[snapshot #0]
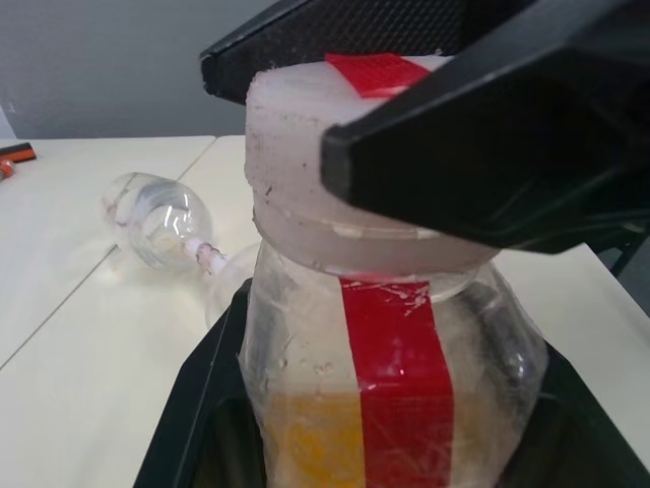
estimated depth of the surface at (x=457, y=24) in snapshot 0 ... 0.081 m
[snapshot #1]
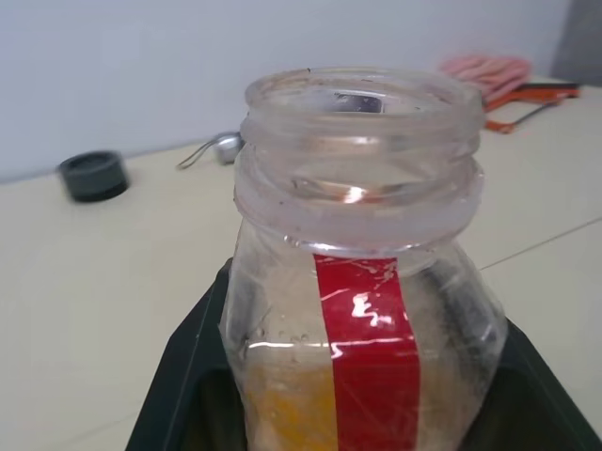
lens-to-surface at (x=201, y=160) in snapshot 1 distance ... 0.486 m
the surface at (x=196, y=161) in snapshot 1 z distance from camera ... 0.485 m
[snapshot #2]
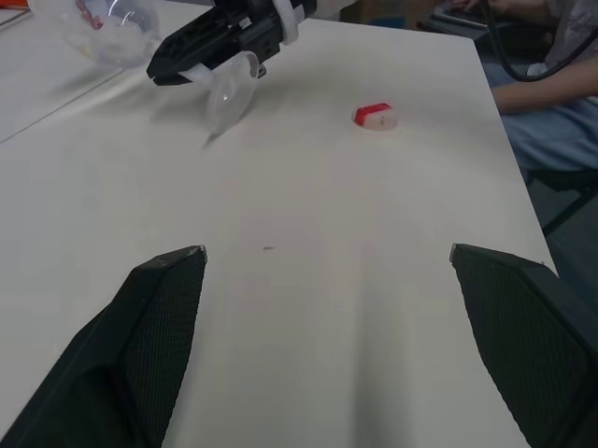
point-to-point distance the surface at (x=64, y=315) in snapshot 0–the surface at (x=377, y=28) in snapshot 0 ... 0.302 m
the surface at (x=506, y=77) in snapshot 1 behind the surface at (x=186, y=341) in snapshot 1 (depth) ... 0.586 m
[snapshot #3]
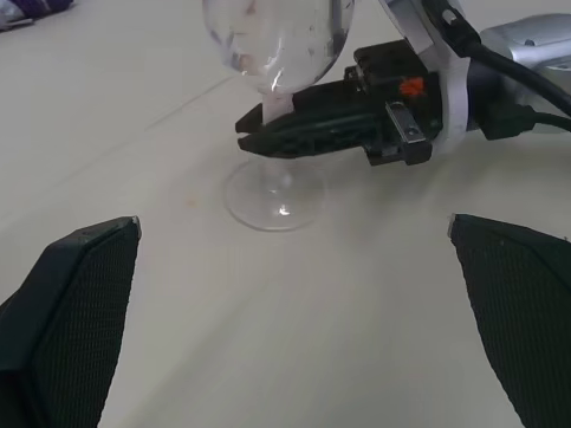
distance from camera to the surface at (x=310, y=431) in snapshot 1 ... 0.063 m
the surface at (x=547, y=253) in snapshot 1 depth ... 0.288 m
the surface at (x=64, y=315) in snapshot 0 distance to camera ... 0.285 m
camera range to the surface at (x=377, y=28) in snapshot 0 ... 0.074 m
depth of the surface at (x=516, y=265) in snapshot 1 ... 0.275 m
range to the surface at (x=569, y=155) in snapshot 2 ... 0.942 m
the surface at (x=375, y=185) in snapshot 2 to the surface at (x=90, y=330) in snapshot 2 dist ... 0.221 m
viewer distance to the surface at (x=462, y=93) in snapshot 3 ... 0.223 m
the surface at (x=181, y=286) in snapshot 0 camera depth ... 0.304 m
